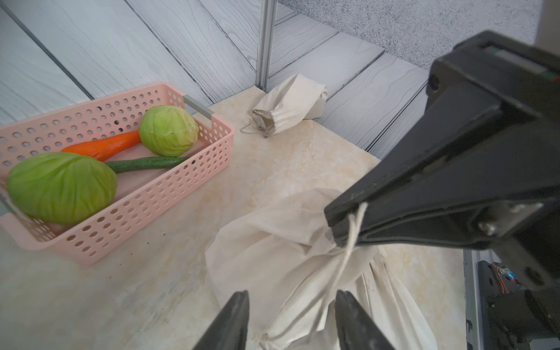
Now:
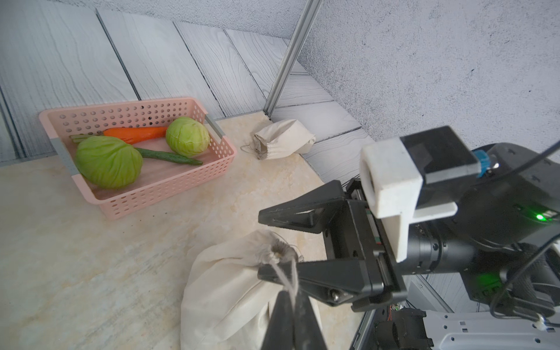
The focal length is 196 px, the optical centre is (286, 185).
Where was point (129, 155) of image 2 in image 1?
[87, 169]
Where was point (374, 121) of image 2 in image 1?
[401, 33]
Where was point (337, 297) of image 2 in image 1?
moved
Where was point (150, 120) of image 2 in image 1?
[117, 125]
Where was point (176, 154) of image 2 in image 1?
[160, 157]
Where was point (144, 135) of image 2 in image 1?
[114, 145]
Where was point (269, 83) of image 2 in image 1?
[252, 47]
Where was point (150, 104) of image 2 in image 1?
[108, 103]
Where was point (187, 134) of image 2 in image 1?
[165, 124]
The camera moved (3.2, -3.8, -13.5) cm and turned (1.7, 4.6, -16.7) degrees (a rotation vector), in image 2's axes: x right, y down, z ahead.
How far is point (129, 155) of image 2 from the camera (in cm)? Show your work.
Match in image 1: (87, 169)
Lens distortion: small
Without the rotation = (87, 169) rotated by (-1.7, -4.6, 16.7) degrees = (68, 110)
Parallax in x = 68 − 129 = -61 px
Pixels from centre = 68 − 286 = -218 px
Depth = (focal length × move right − pixels from centre × move ahead) / parallax = (196 × 3.2 − (-218) × (-13.5)) / (-61) = (627.2 − 2943) / (-61) = -2315.8 / (-61) = 38.0 cm
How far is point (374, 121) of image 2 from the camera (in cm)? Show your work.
Match in image 1: (401, 33)
Lens distortion: small, but non-square pixels can throw off triangulation
Estimated depth ≈ 62.9 cm
